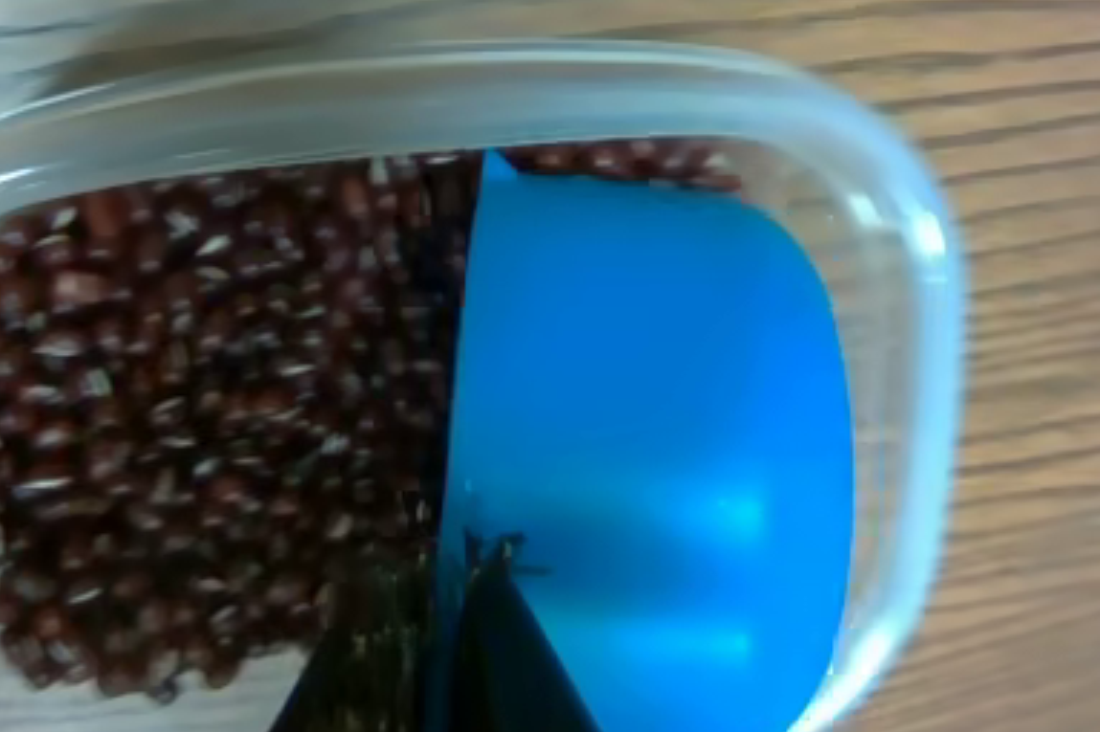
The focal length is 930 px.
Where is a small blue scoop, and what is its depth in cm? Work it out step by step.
Position in the image: (664, 446)
Opposite edges: (452, 451), (853, 489)
Apparent size = √((853 - 452)² + (489 - 451)²) = 403 px
Actual size ≈ 4.5 cm
Distance from the camera = focal length · actual size / apparent size = 930 · 4.5 / 403 = 10.4 cm
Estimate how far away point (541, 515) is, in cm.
9.4
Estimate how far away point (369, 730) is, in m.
0.060
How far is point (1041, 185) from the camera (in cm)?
22.7
